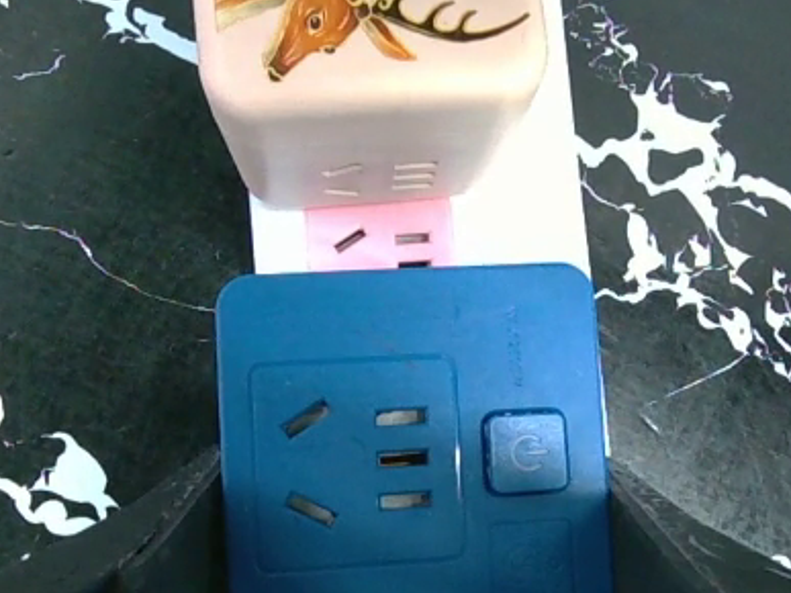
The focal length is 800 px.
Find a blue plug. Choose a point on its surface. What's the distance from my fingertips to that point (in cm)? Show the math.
Where the fingertips would meet: pixel (426, 479), depth ≈ 14.9 cm
Blue plug: pixel (413, 440), depth ≈ 12.1 cm
Ahead = object depth − fingertip depth = 12.1 − 14.9 = -2.8 cm
Right of the fingertips ≈ -0.1 cm
Down from the fingertips ≈ -0.9 cm
Total distance = √(ahead² + right² + down²) = √((-2.8)² + (-0.1)² + (-0.9)²) = 2.9 cm
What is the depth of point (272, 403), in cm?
11.9
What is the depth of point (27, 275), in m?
0.201
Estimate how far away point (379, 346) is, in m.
0.121
